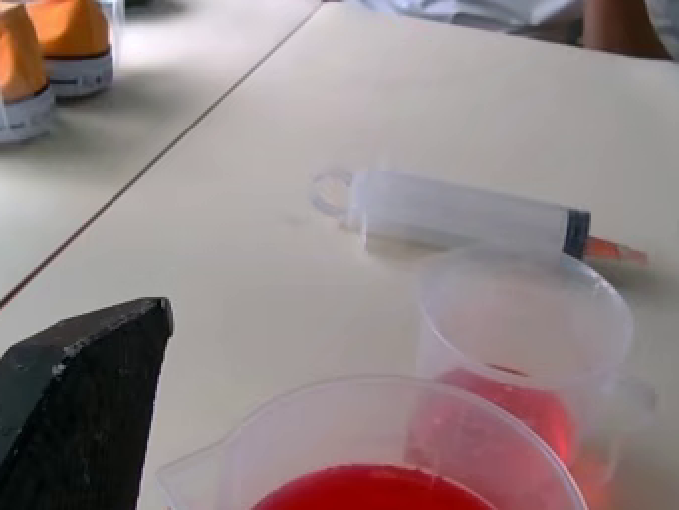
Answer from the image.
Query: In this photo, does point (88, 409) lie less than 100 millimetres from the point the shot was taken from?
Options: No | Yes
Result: Yes
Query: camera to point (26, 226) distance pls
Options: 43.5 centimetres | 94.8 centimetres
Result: 43.5 centimetres
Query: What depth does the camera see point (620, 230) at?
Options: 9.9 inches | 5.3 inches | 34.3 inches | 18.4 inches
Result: 18.4 inches
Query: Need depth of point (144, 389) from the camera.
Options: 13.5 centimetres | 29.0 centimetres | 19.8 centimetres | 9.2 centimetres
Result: 9.2 centimetres
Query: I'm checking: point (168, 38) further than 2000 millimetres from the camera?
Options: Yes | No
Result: No
